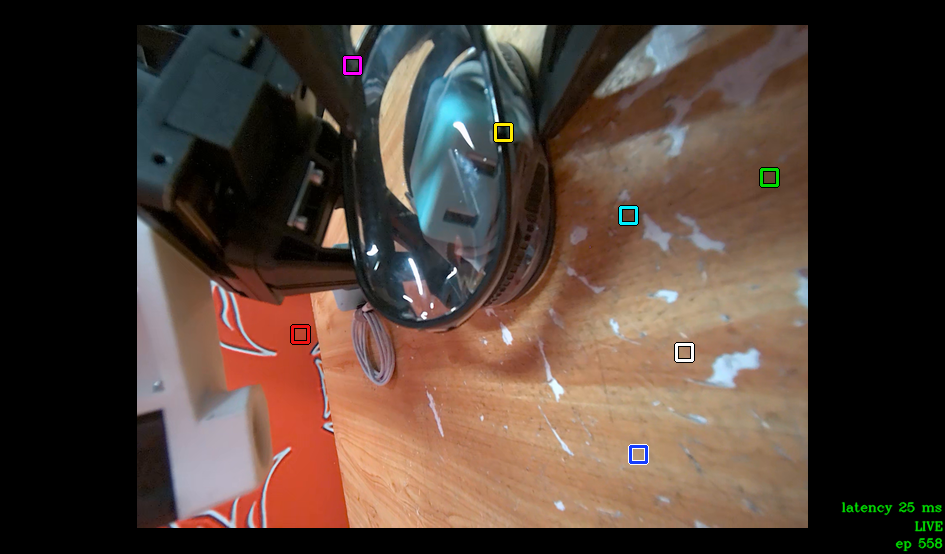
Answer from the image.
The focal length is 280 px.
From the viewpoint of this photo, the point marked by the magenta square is 7.1 cm away.
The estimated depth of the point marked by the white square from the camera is 7.8 cm.
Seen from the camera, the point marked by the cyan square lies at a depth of 8.5 cm.
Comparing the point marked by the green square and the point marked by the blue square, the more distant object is the point marked by the blue square.
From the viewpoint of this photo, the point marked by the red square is 53.3 cm away.
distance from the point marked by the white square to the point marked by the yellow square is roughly 7.2 cm
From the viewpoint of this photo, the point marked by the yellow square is 7.7 cm away.
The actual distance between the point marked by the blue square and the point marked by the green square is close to 7.5 cm.
